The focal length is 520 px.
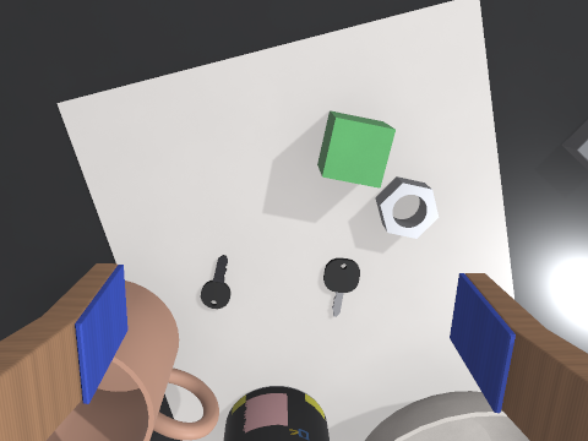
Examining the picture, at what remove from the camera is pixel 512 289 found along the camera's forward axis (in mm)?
356

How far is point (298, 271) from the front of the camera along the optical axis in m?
0.35

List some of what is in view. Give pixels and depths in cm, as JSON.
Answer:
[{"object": "key", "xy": [217, 287], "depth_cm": 34.4}, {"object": "mug", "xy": [152, 371], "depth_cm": 29.2}, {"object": "nut", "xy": [415, 219], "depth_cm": 32.9}, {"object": "cube", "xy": [355, 150], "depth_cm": 28.8}]

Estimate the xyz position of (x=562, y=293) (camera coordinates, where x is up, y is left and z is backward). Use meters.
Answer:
(-0.049, -0.182, -0.360)

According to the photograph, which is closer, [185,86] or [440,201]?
[185,86]

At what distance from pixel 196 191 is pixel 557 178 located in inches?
8.97

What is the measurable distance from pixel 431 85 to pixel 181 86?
0.484 feet

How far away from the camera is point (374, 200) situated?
333 mm

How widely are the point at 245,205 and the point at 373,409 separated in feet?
0.59

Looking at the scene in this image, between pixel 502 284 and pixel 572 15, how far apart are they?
0.17m

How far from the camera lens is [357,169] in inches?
11.49

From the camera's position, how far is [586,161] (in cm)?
31.7

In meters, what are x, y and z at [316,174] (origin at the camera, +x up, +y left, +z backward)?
(0.029, -0.014, -0.326)

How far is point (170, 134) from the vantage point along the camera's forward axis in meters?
0.32

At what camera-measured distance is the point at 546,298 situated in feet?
1.19

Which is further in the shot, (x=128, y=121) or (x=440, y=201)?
(x=440, y=201)

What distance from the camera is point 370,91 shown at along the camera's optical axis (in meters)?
0.31
